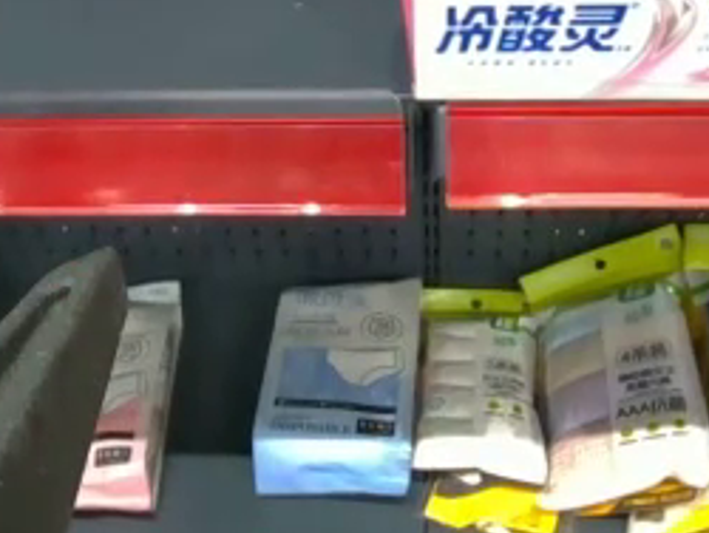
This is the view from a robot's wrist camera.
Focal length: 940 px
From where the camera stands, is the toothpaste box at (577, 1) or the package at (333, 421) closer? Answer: the toothpaste box
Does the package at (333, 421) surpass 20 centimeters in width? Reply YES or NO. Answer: NO
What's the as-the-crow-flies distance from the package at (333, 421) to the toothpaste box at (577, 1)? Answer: about 449 millimeters
